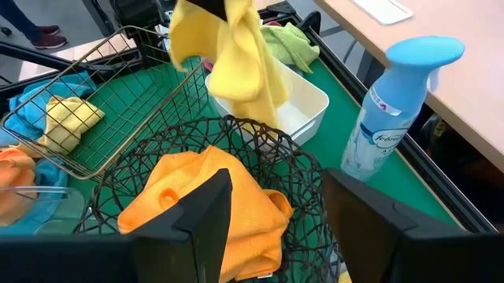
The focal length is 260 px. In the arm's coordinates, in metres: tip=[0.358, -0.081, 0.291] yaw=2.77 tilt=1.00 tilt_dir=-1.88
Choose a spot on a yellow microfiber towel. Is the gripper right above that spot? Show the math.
Yellow microfiber towel: pixel (235, 64)
Spot straight below the gripper: (280, 282)
Offset right in the image ≈ -0.034 m
Offset up in the image ≈ 0.176 m
Image right, in the arm's axes = (cos(yaw), sin(yaw)) = (cos(2.77), sin(2.77)) = (-0.932, 0.363)
Image up, in the arm's axes = (-sin(yaw), cos(yaw)) = (-0.363, -0.932)
Move = offset right × image right + offset up × image up = -0.034 × (-0.932, 0.363) + 0.176 × (-0.363, -0.932) = (-0.032, -0.176) m
Goal = tip + move = (0.358, -0.081) + (-0.032, -0.176) = (0.326, -0.257) m
Distance to move = √((-0.032)² + (-0.176)²) = 0.179 m
Lined up (within 0.02 m)? 0.179 ≥ 0.02, so no
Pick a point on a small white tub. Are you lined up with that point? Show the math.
Small white tub: pixel (303, 106)
Spot straight below the gripper: (280, 282)
Offset right in the image ≈ 0.061 m
Offset up in the image ≈ 0.287 m
Image right, in the arm's axes = (cos(yaw), sin(yaw)) = (cos(2.77), sin(2.77)) = (-0.932, 0.363)
Image up, in the arm's axes = (-sin(yaw), cos(yaw)) = (-0.363, -0.932)
Move = offset right × image right + offset up × image up = 0.061 × (-0.932, 0.363) + 0.287 × (-0.363, -0.932) = (-0.161, -0.245) m
Goal = tip + move = (0.358, -0.081) + (-0.161, -0.245) = (0.197, -0.326) m
Distance to move = √((-0.161)² + (-0.245)²) = 0.293 m
Lined up (within 0.02 m)? 0.293 ≥ 0.02, so no
